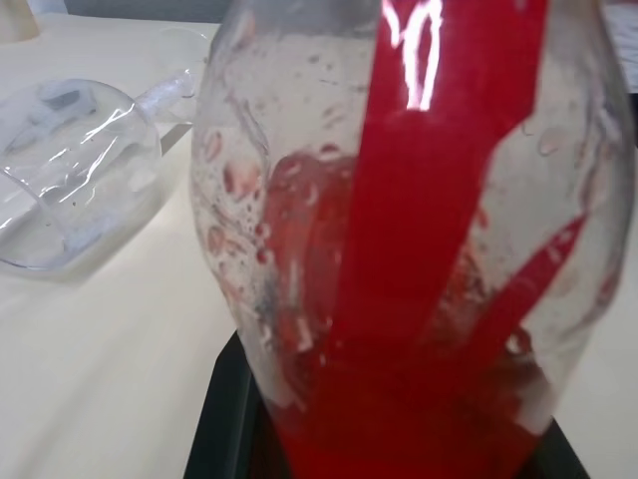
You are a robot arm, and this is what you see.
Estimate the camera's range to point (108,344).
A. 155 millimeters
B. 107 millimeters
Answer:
A
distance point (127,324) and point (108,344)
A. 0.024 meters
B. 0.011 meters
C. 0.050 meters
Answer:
B
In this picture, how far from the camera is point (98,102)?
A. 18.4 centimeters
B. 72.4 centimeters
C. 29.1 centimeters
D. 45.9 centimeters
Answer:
A
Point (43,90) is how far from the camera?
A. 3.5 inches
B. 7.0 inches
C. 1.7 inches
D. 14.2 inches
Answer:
B
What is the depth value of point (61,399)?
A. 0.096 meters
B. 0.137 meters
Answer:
B
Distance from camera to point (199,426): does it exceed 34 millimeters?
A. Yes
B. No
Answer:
A
